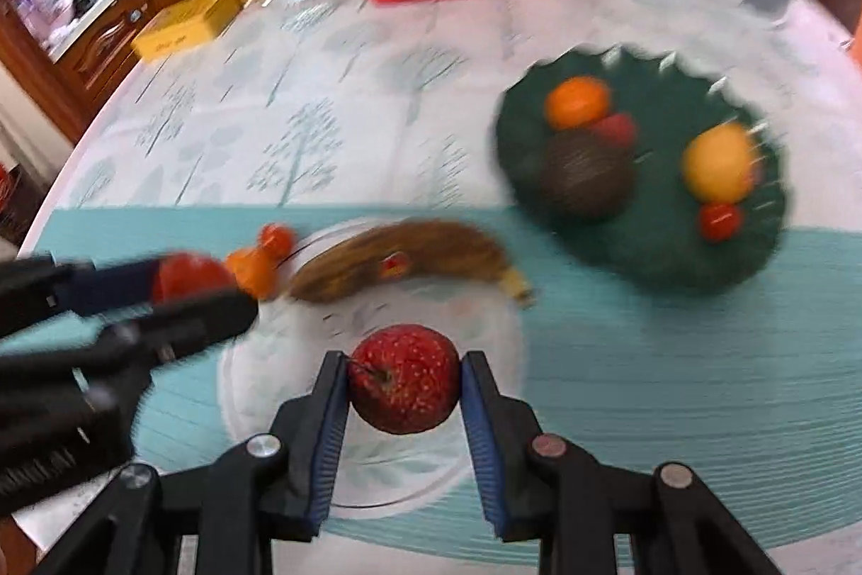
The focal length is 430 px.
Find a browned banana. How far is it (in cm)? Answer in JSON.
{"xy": [416, 247], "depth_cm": 26.5}
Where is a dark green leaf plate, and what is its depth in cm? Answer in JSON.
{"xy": [651, 244], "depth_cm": 25.3}
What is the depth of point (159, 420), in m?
0.27
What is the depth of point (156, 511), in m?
0.06
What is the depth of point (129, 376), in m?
0.09
